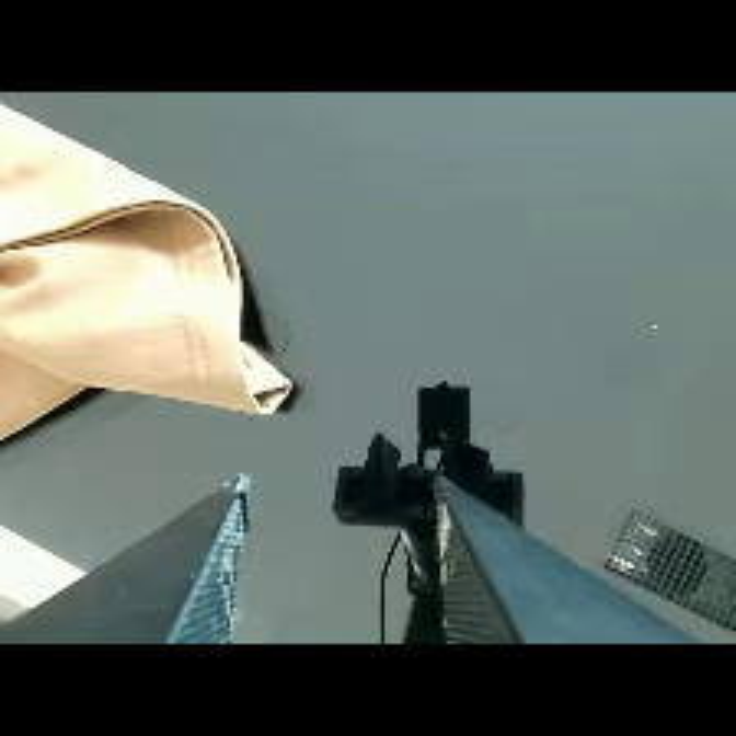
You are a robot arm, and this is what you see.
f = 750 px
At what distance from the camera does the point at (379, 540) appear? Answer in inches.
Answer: Roughly 12.5 inches from the viewpoint.
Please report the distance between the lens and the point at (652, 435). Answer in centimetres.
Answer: 30.7 centimetres or so.
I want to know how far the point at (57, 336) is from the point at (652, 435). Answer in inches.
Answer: About 9.7 inches apart.
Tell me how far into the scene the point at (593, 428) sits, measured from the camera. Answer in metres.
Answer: The point at (593, 428) sits about 0.310 metres away.
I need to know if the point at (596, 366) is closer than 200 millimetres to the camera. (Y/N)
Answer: N
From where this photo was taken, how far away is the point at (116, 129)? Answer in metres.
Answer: The point at (116, 129) sits about 0.336 metres away.
